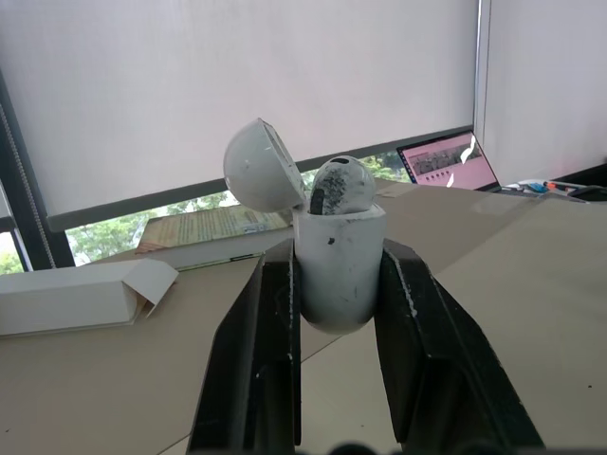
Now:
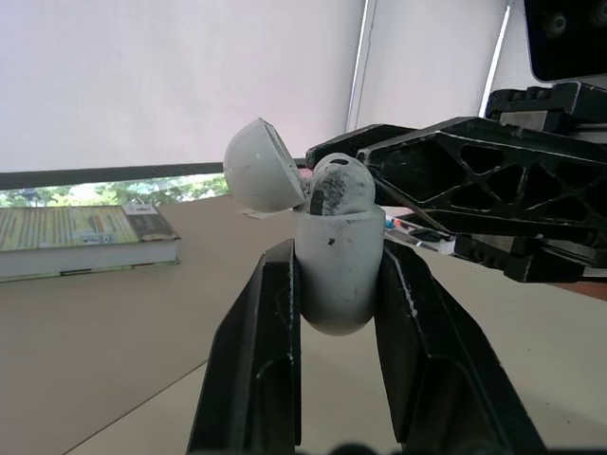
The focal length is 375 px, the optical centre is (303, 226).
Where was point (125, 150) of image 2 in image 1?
hidden
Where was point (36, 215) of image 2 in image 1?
[205, 216]
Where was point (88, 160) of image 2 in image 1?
hidden
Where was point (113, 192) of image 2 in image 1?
hidden
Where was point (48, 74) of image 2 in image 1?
[199, 100]
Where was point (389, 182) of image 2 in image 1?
moved
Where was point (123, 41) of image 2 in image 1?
[250, 57]
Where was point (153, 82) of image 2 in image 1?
[279, 88]
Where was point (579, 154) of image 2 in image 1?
moved
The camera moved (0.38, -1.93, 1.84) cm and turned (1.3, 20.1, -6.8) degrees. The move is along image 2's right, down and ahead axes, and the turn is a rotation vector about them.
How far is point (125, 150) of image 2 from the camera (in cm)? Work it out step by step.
Same point in image 1: hidden, so can't triangulate
Estimated depth ≈ 75.5 cm
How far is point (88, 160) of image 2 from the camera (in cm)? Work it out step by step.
Same point in image 1: hidden, so can't triangulate
Estimated depth ≈ 69.9 cm
